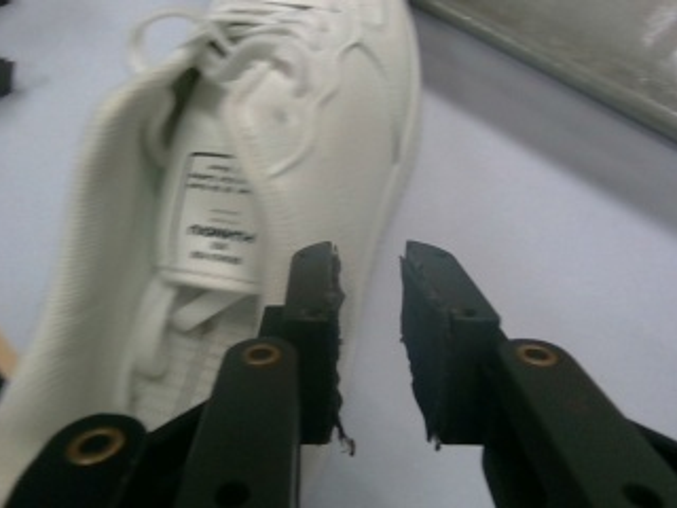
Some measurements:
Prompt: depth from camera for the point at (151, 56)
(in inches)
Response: 10.6 in

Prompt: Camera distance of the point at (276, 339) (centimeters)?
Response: 7.4 cm

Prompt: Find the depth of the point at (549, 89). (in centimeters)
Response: 23.4 cm

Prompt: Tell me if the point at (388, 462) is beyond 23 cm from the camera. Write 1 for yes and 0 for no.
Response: 0

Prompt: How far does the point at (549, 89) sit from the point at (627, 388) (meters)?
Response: 0.146 m

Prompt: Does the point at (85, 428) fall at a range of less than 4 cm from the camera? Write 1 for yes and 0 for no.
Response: 0

